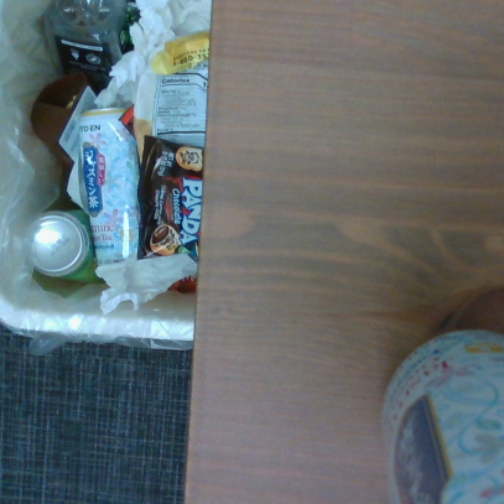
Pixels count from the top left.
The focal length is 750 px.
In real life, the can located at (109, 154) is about 5 inches long.
